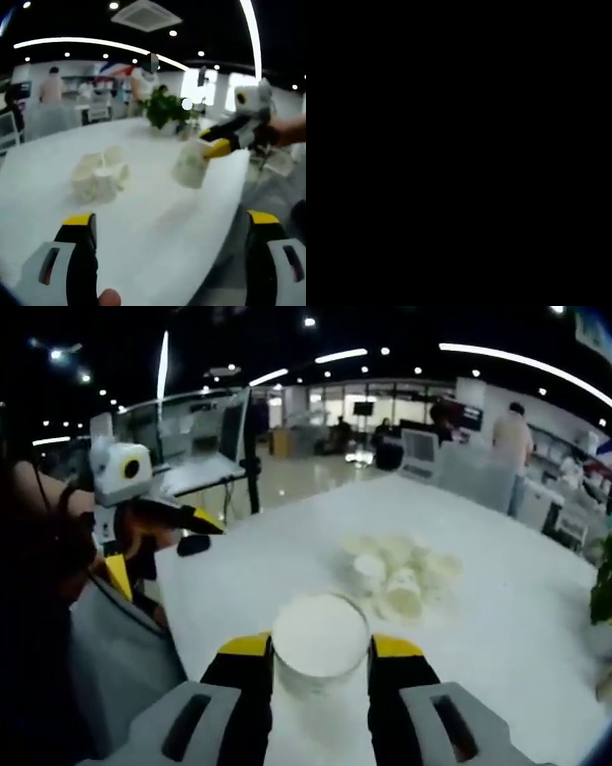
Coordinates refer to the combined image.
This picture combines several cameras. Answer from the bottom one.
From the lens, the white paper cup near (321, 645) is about 10.3cm away.
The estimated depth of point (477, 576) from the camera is 40.6cm.
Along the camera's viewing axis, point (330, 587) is 41.5cm out.
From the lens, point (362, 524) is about 63.3cm away.
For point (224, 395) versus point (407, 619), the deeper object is point (224, 395).
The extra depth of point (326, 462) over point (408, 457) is 299.4cm.
